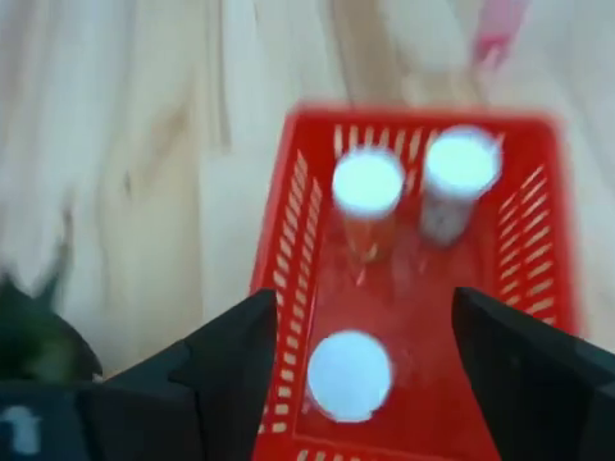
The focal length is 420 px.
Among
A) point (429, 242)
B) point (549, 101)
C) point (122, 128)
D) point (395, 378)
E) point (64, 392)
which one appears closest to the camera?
point (64, 392)

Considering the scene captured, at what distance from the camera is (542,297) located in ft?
0.491

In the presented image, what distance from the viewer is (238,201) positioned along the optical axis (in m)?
0.238

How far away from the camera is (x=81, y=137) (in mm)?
277

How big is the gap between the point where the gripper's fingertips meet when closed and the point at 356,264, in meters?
0.099

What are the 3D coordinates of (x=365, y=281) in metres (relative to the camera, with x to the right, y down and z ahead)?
(0.029, 0.025, 0.203)

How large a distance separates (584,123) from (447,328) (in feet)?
0.466

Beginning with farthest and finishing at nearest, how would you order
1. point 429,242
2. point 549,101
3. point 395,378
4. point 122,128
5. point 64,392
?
point 122,128 → point 549,101 → point 429,242 → point 395,378 → point 64,392

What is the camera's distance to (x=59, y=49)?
1.040 ft

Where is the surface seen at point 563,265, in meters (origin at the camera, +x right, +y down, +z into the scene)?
(0.090, 0.012, 0.141)

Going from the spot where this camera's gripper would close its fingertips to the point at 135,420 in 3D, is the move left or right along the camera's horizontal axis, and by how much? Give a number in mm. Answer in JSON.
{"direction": "left", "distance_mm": 36}

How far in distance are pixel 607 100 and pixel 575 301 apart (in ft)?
0.514

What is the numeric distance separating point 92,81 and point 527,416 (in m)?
0.325

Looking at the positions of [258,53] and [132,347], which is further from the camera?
[258,53]

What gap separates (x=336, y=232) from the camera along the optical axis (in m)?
0.215

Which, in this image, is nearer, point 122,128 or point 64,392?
point 64,392

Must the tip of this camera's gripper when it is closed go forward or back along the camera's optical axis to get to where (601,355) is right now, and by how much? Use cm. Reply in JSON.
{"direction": "back", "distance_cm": 4.5}

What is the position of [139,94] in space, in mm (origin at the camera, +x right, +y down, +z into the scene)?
(-112, -91, 284)

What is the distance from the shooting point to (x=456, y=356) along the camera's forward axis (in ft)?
0.599

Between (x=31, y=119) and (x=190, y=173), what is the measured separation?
13.0 cm

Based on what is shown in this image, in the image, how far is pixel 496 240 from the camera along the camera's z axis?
0.197m

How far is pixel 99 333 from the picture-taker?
0.732 feet

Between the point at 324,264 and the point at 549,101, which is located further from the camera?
the point at 549,101

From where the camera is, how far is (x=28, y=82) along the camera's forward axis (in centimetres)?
30.7

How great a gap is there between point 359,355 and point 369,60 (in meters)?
0.201

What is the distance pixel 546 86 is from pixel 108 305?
0.278m

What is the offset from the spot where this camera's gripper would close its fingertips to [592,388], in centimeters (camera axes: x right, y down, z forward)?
(2.3, 0.2, -5.4)
